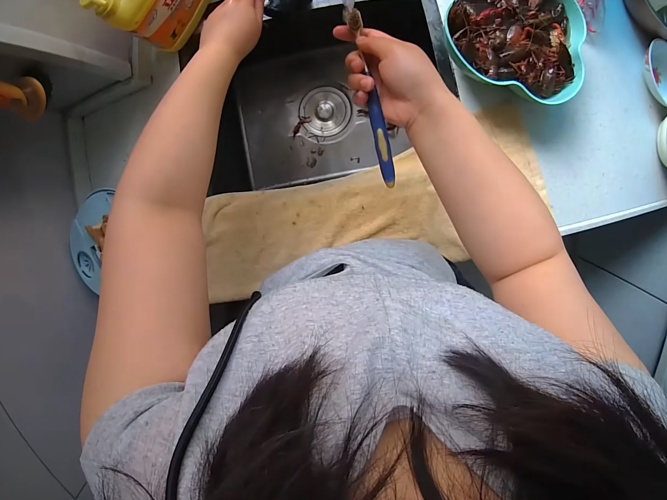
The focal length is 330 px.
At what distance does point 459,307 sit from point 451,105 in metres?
0.167

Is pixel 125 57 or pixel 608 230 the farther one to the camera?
pixel 608 230

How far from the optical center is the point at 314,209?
20.05 inches

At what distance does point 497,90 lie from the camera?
1.429 ft

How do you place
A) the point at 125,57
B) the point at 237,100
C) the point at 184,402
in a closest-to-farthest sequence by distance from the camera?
the point at 184,402, the point at 125,57, the point at 237,100

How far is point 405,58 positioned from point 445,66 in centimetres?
27.6

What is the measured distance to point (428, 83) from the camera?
246 mm

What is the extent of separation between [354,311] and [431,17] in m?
0.495

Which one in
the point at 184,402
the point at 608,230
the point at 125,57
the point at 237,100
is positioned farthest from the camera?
the point at 608,230

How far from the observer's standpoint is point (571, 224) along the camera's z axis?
1.625ft

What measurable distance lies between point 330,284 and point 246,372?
8.6cm

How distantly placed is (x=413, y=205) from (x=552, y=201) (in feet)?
0.867

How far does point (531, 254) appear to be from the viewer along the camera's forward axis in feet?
0.860

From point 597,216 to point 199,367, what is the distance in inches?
26.82

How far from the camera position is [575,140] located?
1.492 feet

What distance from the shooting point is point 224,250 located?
54.1cm

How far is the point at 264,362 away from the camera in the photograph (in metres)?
0.192

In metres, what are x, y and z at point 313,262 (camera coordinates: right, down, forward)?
(-0.021, 0.014, 0.349)

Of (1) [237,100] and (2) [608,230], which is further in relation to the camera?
(2) [608,230]

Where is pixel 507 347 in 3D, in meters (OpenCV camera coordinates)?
(0.107, 0.063, 0.179)

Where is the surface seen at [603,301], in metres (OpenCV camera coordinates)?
(1.358, 0.296, 1.251)

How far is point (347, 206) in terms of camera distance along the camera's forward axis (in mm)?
506
